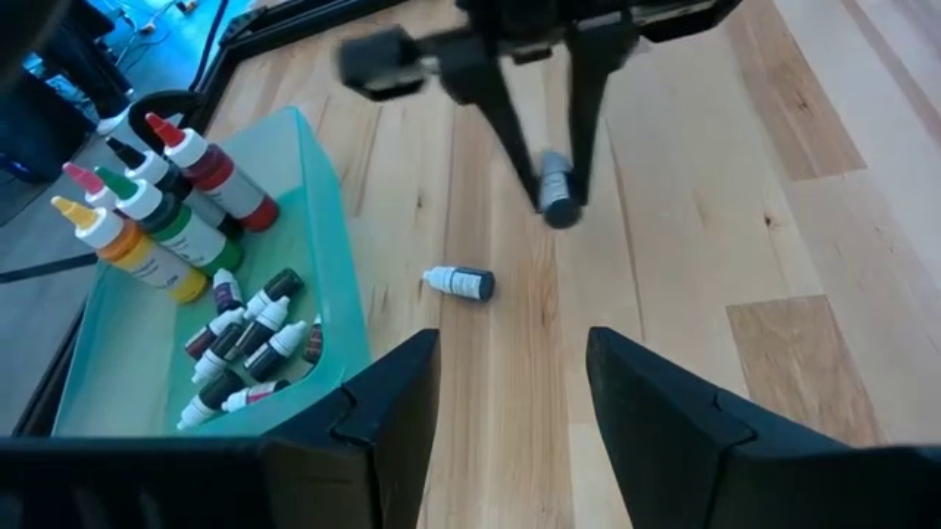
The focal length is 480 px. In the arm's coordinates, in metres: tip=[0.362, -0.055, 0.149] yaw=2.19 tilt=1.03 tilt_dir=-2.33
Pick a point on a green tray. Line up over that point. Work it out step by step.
Green tray: at (128, 391)
Going straight down, the gripper lands at: (596, 496)
Error right in the image ≈ -0.321 m
Error up in the image ≈ 0.087 m
Image right, in the arm's axes = (cos(yaw), sin(yaw)) = (cos(2.19), sin(2.19)) = (-0.580, 0.814)
Image up, in the arm's axes = (-sin(yaw), cos(yaw)) = (-0.814, -0.580)
Move = error right · image right + error up · image up = -0.321 · (-0.580, 0.814) + 0.087 · (-0.814, -0.580) = (0.115, -0.312) m
Goal = tip + move = (0.362, -0.055) + (0.115, -0.312) = (0.477, -0.367) m
Distance to move = √(0.115² + (-0.312)²) = 0.333 m
Lined up before the move (within 0.02 m)? 0.333 ≥ 0.02, so no
